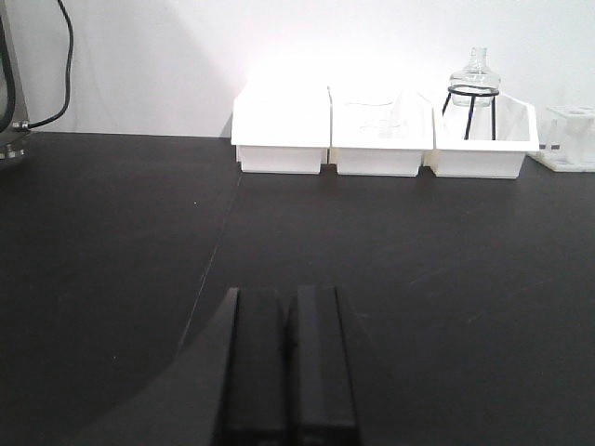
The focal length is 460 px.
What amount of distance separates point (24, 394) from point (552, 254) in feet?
1.707

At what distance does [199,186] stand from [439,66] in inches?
19.90

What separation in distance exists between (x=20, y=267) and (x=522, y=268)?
0.515m

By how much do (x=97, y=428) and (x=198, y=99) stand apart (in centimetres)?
87.5

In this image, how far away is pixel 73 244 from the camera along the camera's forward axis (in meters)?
0.511

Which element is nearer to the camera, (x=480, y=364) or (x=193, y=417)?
(x=193, y=417)

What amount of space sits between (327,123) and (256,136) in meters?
0.112

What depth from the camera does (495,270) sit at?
48.2cm

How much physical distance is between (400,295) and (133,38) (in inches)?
27.11

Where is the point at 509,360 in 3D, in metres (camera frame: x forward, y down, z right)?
(0.360, 0.121, 0.173)

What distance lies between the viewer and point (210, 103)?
35.41 inches

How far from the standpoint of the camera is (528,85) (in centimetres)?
87.1

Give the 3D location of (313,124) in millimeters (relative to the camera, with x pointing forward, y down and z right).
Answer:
(707, -125, 41)

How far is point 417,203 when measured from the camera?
0.634 meters

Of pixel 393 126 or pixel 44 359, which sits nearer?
pixel 44 359

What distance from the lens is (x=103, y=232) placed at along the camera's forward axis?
1.769ft

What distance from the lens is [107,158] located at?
30.89 inches

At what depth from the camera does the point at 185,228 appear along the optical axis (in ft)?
1.823

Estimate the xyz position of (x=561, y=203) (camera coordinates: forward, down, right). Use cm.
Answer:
(64.9, -0.3, 38.4)

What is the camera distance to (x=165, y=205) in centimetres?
61.5

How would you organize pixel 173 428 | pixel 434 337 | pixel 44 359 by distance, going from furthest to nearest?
pixel 434 337 > pixel 44 359 > pixel 173 428

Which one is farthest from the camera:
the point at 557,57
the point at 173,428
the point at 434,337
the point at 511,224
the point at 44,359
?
the point at 557,57

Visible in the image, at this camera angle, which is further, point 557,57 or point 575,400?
point 557,57
